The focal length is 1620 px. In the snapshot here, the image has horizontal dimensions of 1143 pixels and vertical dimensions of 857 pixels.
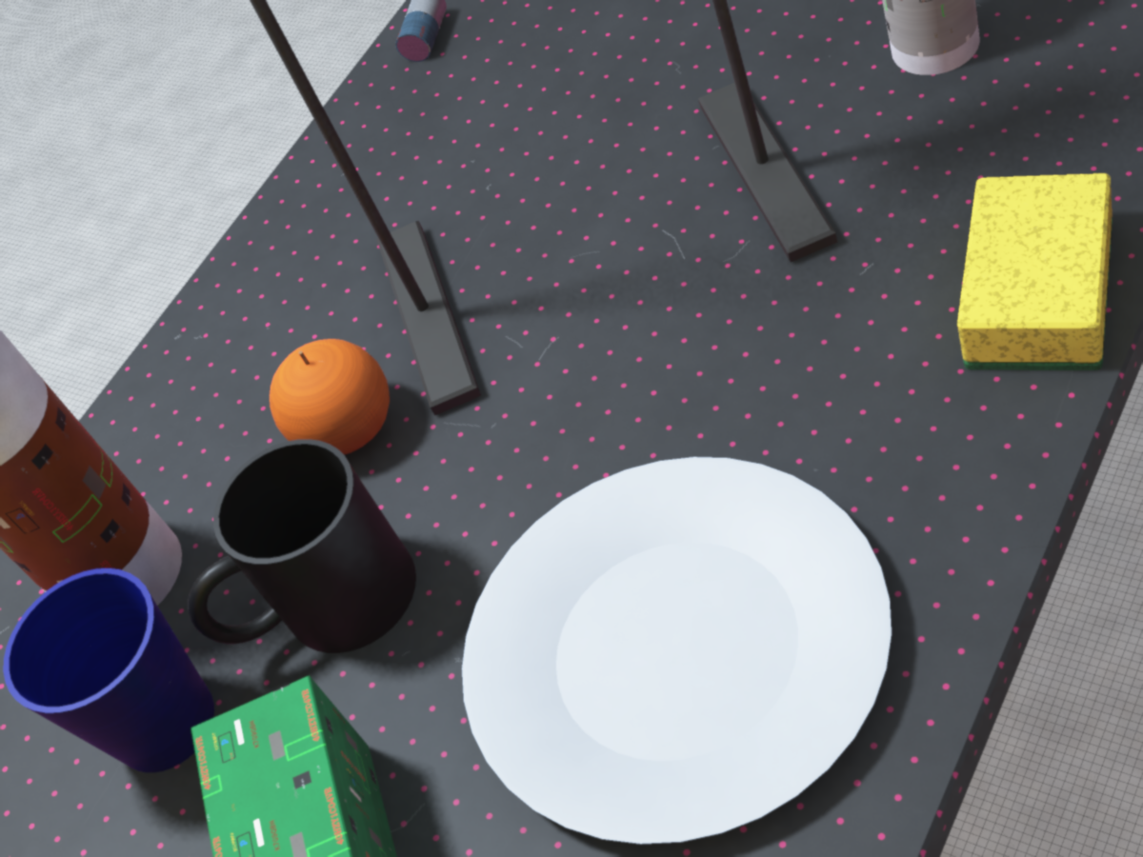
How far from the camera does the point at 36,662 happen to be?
831mm

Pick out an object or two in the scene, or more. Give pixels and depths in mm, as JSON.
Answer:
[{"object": "plate", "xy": [676, 649], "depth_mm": 808}, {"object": "mug", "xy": [319, 578], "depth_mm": 820}]

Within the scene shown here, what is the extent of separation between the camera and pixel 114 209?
2.704m

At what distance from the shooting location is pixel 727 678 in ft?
2.593

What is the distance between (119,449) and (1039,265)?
566 mm

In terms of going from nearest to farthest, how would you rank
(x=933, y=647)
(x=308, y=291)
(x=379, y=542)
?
(x=933, y=647) → (x=379, y=542) → (x=308, y=291)

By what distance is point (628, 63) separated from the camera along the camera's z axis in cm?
110.6

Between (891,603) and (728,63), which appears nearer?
(891,603)

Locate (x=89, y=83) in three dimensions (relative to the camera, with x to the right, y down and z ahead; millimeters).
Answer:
(-884, -633, 2960)

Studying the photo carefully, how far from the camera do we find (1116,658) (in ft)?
5.615

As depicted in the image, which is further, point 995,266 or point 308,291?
point 308,291

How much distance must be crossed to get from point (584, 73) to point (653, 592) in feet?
1.423

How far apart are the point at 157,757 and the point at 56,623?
3.45 inches

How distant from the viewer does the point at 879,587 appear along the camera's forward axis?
0.783 m

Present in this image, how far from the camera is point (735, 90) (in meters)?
1.039

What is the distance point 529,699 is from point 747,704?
110mm

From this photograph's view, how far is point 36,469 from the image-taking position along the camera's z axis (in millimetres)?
831

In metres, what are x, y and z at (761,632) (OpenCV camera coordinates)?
(0.094, 0.101, 0.800)
